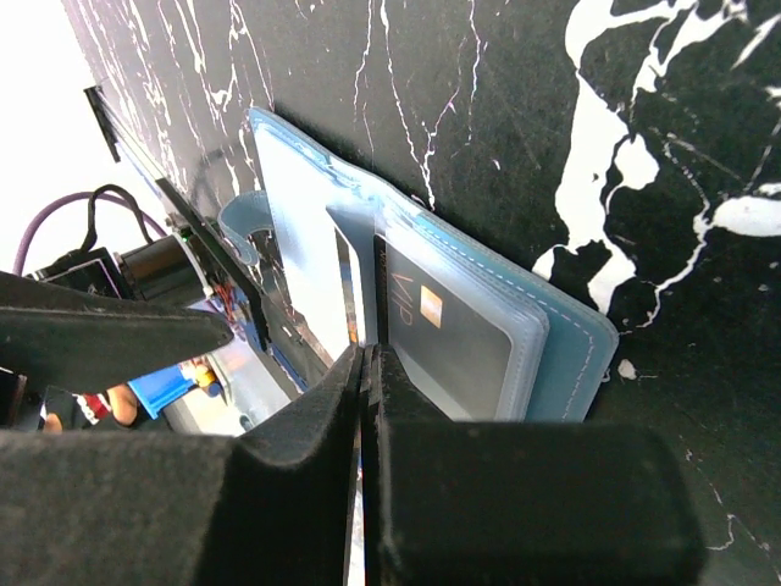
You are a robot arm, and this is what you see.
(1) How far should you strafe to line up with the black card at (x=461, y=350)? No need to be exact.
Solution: 3 cm to the right.
